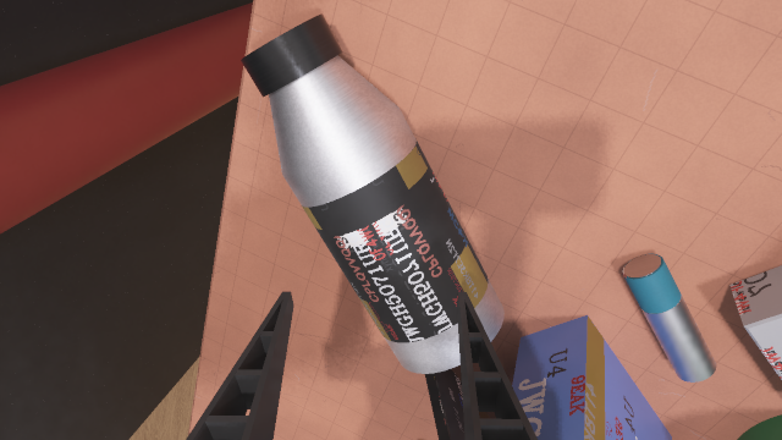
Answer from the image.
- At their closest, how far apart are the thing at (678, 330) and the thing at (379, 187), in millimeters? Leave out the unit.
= 44
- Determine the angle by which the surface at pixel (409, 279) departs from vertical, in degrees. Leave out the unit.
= 66
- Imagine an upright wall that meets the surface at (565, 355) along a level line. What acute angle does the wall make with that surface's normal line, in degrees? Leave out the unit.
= 90
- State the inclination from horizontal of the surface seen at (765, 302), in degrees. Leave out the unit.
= 90
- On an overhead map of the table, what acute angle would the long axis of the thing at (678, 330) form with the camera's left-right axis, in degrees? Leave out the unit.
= 56
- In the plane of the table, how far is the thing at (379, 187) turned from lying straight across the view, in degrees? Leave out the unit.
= 61
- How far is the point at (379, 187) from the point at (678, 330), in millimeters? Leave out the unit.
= 118
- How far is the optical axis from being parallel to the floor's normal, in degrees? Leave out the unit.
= 36
